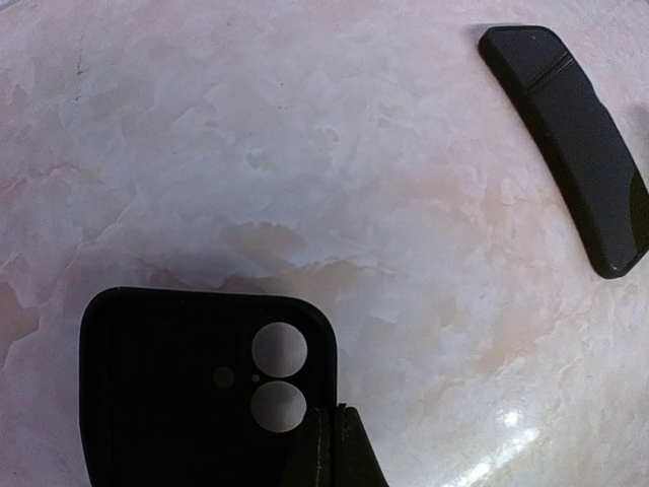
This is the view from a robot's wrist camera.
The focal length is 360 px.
[INFO] depth to pixel (154, 246): 11.5 centimeters
[INFO] further back: pixel (193, 273) or pixel (413, 195): pixel (413, 195)
[INFO] depth at pixel (437, 316): 12.8 centimeters
[INFO] camera range to pixel (196, 228): 11.9 centimeters
[INFO] pixel (498, 190) depth from viewpoint: 14.6 centimeters
[INFO] pixel (142, 152) observed depth: 12.1 centimeters
[INFO] true distance pixel (193, 273) to pixel (413, 195): 8.7 centimeters
